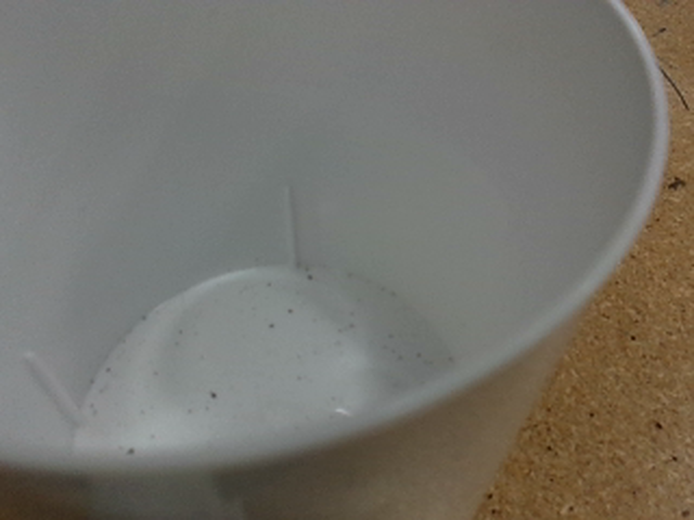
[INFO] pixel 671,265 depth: 9.2 inches
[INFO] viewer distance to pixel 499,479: 7.2 inches
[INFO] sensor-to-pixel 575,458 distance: 7.4 inches
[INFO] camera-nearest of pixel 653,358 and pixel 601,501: Pixel 601,501
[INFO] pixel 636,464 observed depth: 7.3 inches
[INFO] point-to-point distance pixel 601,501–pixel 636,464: 0.6 inches
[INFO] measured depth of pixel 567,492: 7.1 inches
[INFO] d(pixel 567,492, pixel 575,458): 0.4 inches
